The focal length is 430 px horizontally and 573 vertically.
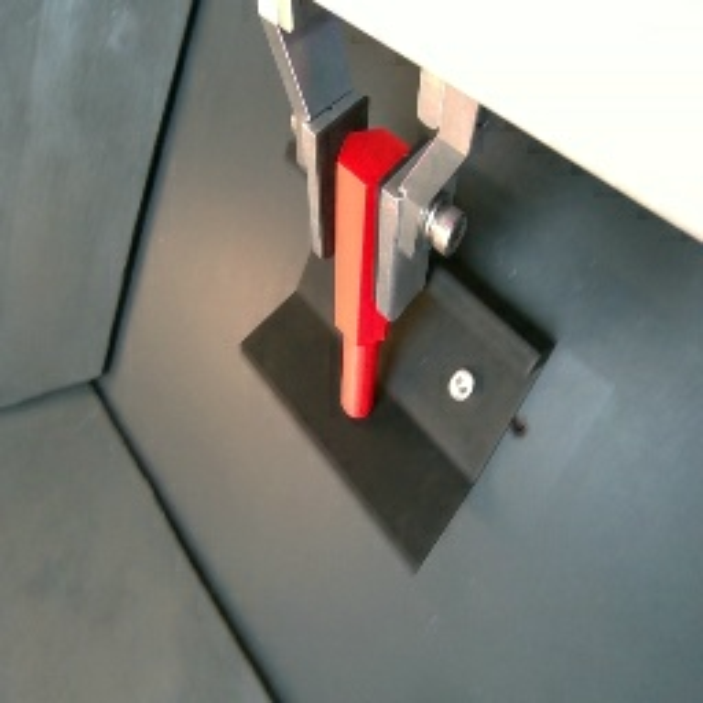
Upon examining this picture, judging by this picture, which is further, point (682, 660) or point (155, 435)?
point (155, 435)

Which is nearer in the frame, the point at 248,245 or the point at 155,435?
the point at 248,245

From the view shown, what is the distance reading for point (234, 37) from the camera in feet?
0.85

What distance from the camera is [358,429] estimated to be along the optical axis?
0.20m

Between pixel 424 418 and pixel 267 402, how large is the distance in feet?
0.34

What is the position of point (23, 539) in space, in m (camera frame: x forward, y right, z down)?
(0.316, -0.239, 0.106)

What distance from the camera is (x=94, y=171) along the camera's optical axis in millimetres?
298

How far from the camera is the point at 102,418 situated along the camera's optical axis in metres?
0.35

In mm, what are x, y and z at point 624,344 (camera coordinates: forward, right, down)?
(162, 107, -2)

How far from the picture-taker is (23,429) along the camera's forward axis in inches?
13.94

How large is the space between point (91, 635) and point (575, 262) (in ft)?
1.10

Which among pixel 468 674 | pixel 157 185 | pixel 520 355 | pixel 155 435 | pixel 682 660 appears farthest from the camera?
pixel 155 435

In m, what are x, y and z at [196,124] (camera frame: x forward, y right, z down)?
(0.283, -0.098, -0.113)

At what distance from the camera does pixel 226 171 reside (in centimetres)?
27.1

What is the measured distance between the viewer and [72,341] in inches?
13.48

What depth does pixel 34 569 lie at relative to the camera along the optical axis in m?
0.31

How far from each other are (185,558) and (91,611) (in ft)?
0.22

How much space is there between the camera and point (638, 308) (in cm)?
15.9

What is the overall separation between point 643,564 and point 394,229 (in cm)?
14.2

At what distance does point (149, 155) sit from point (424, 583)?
0.27 metres

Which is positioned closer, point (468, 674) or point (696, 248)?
point (696, 248)

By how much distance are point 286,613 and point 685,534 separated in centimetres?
20.8

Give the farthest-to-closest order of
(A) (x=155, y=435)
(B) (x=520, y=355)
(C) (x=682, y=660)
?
(A) (x=155, y=435), (C) (x=682, y=660), (B) (x=520, y=355)
